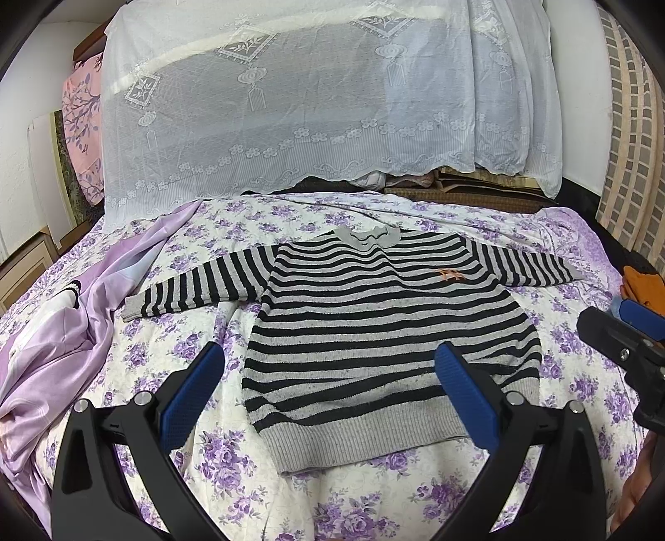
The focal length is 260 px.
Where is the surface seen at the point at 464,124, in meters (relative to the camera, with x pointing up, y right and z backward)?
(0.455, 0.409, -0.606)

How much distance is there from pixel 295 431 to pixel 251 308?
0.218 m

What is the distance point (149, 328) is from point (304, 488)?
0.335m

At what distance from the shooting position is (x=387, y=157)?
2.430ft

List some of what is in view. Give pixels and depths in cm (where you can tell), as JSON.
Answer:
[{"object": "crumpled lilac satin cloth", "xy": [62, 341]}, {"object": "floral bedspread", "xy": [208, 450], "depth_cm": 19.6}, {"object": "white lace cover", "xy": [311, 104]}]

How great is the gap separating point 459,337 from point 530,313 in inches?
6.66

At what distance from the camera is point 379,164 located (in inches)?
29.96

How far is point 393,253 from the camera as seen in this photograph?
502 millimetres

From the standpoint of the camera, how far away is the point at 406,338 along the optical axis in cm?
31.4

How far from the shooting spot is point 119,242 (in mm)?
594

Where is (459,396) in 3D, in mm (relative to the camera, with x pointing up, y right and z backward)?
(-47, 50, -81)

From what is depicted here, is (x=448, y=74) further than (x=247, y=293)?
Yes

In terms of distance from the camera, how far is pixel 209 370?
0.092 m

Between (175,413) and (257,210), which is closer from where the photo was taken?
(175,413)

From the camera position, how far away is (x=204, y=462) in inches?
7.19

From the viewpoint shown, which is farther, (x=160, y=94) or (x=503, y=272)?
(x=160, y=94)

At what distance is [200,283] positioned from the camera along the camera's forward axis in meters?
0.413

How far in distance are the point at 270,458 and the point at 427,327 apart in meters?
0.252
